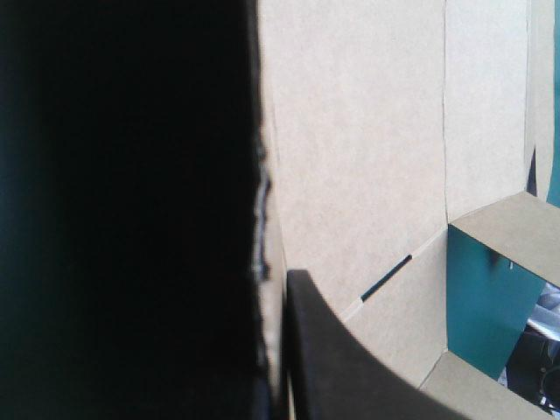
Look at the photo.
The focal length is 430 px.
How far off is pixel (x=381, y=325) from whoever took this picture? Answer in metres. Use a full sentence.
Pixel (x=381, y=325) lies at roughly 0.251m from the camera.
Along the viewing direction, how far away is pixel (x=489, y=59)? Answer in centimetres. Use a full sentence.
The depth of pixel (x=489, y=59) is 34.5cm.
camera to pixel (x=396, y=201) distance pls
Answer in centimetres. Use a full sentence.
From the lens, pixel (x=396, y=201) is about 25.2cm away.
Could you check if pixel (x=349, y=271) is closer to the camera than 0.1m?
nope
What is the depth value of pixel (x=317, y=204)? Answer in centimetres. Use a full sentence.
The z-distance from the camera to pixel (x=317, y=204) is 19.4cm.
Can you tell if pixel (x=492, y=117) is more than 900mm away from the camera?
nope
